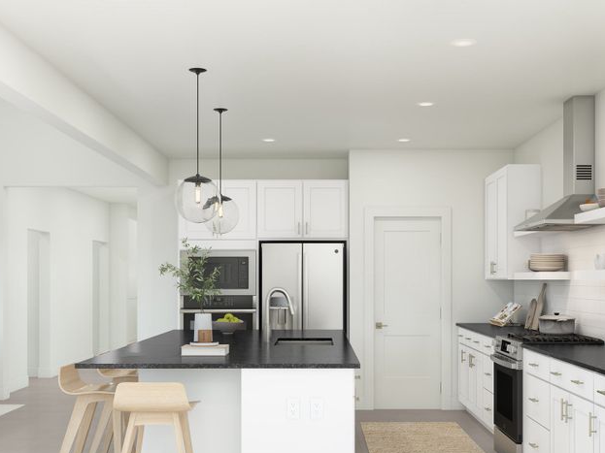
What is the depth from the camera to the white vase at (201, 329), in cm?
422.7
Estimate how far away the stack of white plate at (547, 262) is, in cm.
552.7
